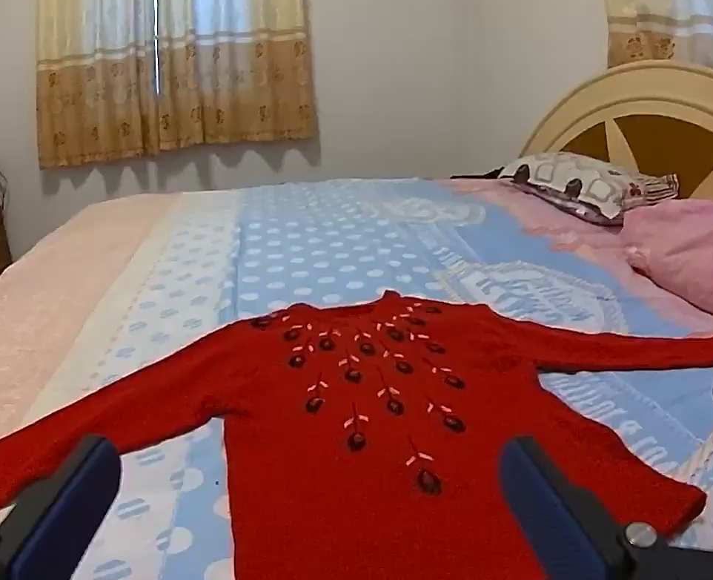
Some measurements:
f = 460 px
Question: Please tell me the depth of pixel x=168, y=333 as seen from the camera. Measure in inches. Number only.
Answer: 24.2

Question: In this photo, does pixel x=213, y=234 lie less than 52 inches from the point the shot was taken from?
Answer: Yes

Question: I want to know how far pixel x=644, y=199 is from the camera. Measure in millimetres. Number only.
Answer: 1159

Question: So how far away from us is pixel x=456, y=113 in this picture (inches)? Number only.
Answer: 95.5

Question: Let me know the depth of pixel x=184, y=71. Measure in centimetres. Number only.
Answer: 197.9

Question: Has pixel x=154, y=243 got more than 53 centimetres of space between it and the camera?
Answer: Yes

